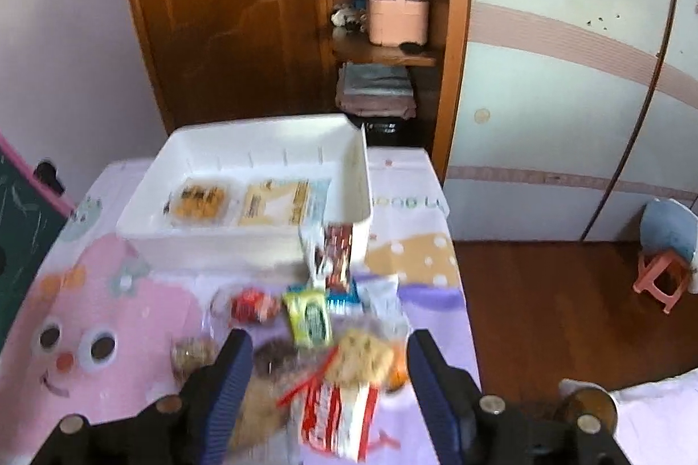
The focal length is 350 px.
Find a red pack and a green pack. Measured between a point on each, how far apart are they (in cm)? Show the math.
Red pack: at (251, 305), depth ~ 36.0 cm
Green pack: at (309, 322), depth ~ 35.0 cm
Offset in the image plane ~ 6.4 cm
Depth offset = 36.0 - 35.0 = 1.0 cm
Distance = sqrt(offset in the image plane**2 + depth offset**2) = sqrt(6.4**2 + 1.0**2) = 6.5 cm
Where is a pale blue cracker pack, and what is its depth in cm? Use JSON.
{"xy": [280, 203], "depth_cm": 47.3}
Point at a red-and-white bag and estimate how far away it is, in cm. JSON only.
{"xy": [339, 415], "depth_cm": 27.5}
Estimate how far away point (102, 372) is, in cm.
33.7
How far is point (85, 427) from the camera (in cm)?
6.0
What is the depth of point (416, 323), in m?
0.370
